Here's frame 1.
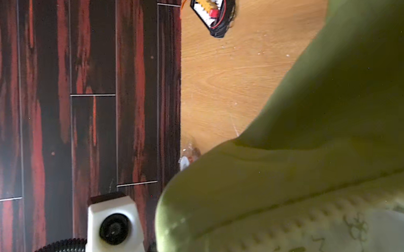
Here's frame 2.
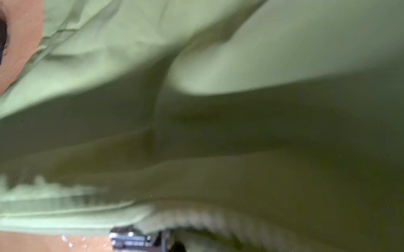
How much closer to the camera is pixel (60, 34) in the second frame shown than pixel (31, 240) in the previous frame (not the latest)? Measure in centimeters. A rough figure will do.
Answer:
35
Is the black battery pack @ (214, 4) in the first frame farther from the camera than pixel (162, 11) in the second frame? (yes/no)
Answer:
Yes
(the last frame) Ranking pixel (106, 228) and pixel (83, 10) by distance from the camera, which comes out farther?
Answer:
pixel (83, 10)
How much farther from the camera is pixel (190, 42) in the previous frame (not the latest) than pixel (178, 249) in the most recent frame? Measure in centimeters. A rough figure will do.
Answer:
51
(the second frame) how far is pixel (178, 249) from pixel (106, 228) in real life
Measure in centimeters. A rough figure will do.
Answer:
4
